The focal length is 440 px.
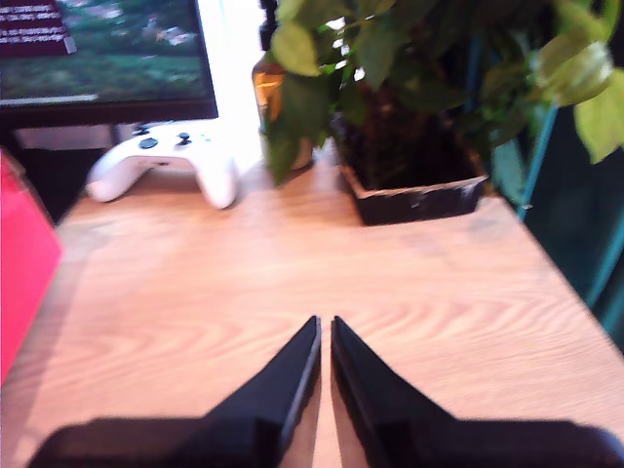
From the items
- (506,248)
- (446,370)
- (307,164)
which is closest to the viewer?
(446,370)

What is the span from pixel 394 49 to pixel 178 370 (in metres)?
0.271

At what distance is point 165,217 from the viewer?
1.490 feet

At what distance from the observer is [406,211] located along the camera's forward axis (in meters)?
0.415

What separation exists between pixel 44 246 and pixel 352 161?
0.972ft

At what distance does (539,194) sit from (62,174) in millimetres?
643

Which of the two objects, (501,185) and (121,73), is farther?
(501,185)

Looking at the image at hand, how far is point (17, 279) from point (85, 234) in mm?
112

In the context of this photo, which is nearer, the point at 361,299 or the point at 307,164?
the point at 361,299

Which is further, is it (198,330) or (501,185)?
(501,185)

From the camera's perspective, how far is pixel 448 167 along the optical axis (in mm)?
463

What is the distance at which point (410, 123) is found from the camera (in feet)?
1.469

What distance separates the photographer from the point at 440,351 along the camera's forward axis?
0.317 meters

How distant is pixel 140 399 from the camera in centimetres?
30.0

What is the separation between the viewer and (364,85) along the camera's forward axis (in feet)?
1.305

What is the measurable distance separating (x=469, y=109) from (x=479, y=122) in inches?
1.09

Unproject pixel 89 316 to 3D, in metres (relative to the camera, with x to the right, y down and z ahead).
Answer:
(-0.184, 0.066, 0.359)

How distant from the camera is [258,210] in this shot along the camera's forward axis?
17.97 inches

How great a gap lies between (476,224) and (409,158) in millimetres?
104

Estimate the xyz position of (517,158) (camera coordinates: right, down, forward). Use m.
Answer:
(0.211, -0.080, 0.472)

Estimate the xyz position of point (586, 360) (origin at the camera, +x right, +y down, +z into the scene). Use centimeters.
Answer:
(18.4, 8.7, 30.6)

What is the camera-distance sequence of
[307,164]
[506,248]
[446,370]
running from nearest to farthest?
[446,370]
[506,248]
[307,164]

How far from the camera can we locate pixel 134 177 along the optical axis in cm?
48.8
